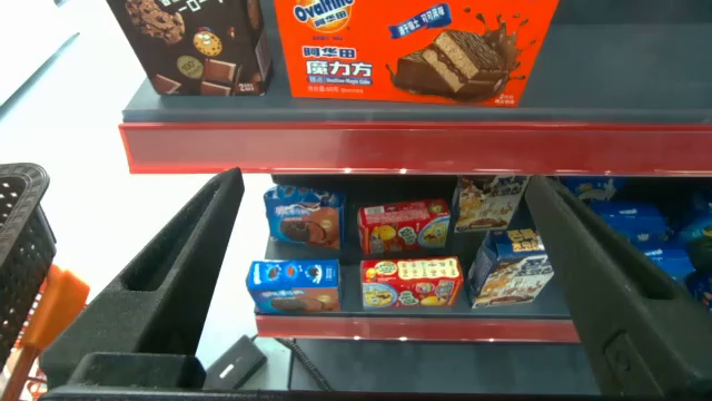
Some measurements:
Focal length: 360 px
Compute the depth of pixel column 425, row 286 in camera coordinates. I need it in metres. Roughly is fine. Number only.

0.58

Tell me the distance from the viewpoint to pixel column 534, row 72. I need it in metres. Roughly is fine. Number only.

0.31

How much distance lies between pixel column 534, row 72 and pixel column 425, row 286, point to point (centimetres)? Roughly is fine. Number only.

36

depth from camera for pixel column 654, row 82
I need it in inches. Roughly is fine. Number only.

12

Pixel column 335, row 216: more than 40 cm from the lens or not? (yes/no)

yes

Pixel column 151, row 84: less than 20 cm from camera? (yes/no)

no

